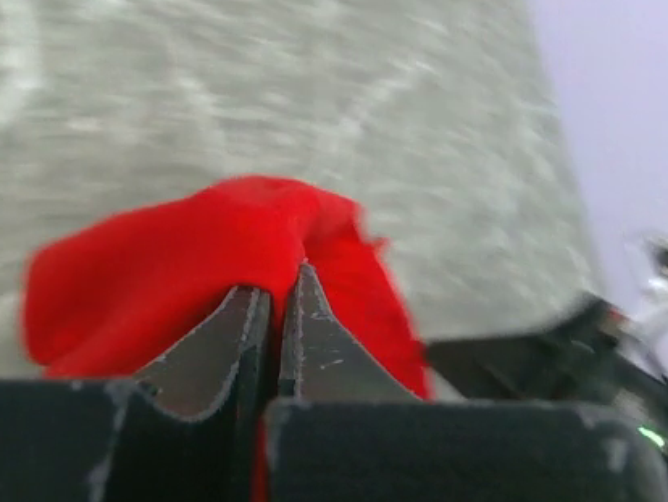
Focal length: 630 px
sensor-to-spot at pixel column 129, row 168 distance (centimeters) = 39.6
the spot at pixel column 99, row 205 z-depth (centimeters) = 37.7
distance camera to the spot at pixel column 204, row 184 (centimeters) = 43.0
closer one (the spot at pixel column 578, row 234, the spot at pixel column 530, row 297) = spot at pixel column 530, row 297
the spot at pixel column 638, row 50 camera depth (centimeters) = 73.8
the spot at pixel column 459, row 294 depth (centimeters) = 58.3
